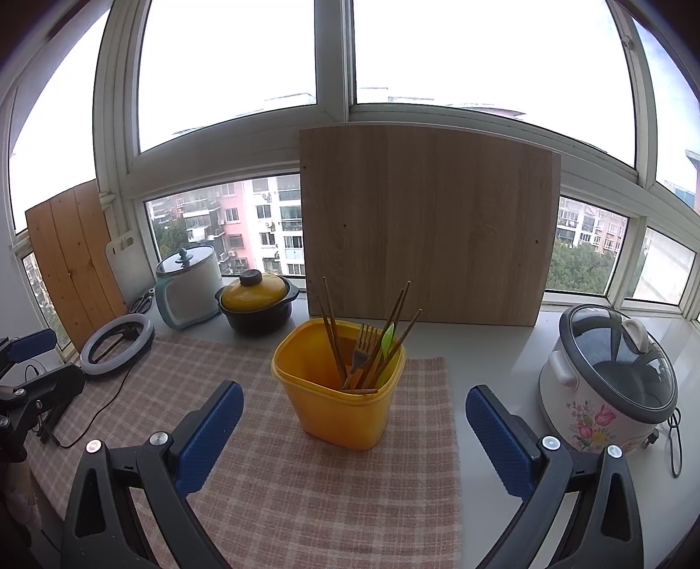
farther from viewpoint the point at 175,166 vs the green spoon = point at 175,166
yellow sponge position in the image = No yellow sponge visible.
the wooden board at 424,228 camera range (m) = 0.501
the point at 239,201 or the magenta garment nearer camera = No magenta garment visible.
